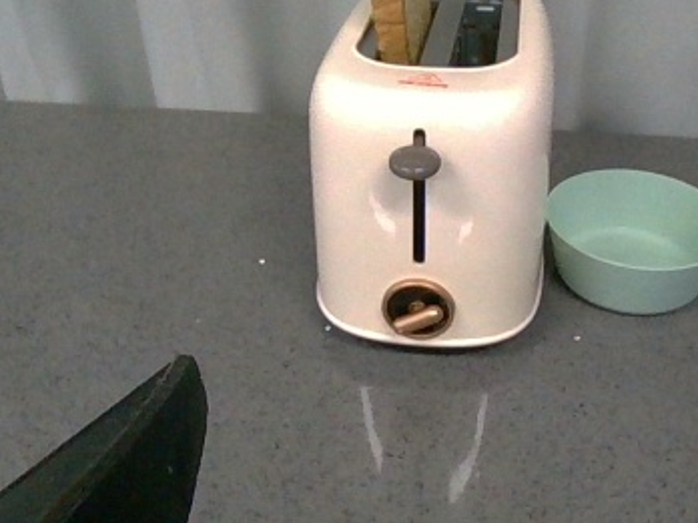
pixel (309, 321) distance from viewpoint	50.0 cm
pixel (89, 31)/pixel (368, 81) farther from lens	pixel (89, 31)
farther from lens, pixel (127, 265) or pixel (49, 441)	pixel (127, 265)
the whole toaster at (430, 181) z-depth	39.3 cm
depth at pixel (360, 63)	41.0 cm
